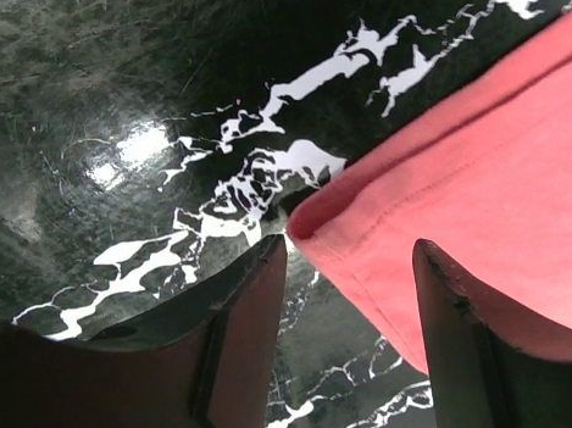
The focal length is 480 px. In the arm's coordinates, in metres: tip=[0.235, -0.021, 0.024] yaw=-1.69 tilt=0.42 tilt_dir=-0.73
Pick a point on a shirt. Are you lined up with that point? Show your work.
Shirt: at (549, 165)
Where the gripper would land: (341, 234)
Offset right in the image ≈ 0.076 m
Offset up in the image ≈ 0.017 m
Image right, in the arm's axes = (cos(yaw), sin(yaw)) = (cos(-1.69), sin(-1.69)) = (-0.119, -0.993)
Image up, in the arm's axes = (-sin(yaw), cos(yaw)) = (0.993, -0.119)
Move = offset right * image right + offset up * image up = 0.076 * (-0.119, -0.993) + 0.017 * (0.993, -0.119) = (0.008, -0.077) m
Target = tip + move = (0.235, -0.021) + (0.008, -0.077) = (0.243, -0.098) m
Length of the move = sqrt(0.008^2 + (-0.077)^2) = 0.077 m
Lined up (within 0.02 m)? 0.077 >= 0.02, so no
